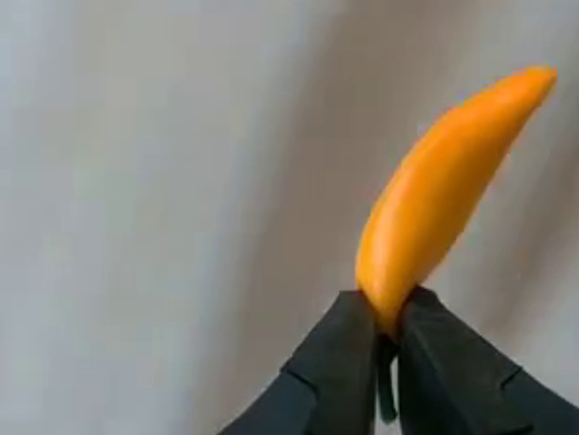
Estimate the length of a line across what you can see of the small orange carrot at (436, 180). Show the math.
Physical size ≈ 1.4 cm
Opposite edges: (404, 160), (475, 205)
Apparent size = √((475 − 404)² + (205 − 160)²) = 84 px
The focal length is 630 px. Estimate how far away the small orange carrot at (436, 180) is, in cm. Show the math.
Distance from the camera = focal length × physical size ÷ apparent size = 630 × 1.4 ÷ 84 = 10.5 cm
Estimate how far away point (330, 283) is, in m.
0.18
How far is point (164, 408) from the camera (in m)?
0.19
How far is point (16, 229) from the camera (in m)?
0.20
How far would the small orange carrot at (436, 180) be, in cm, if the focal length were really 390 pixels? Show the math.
Distance from the camera = focal length × physical size ÷ apparent size = 390 × 1.4 ÷ 84 = 6.5 cm
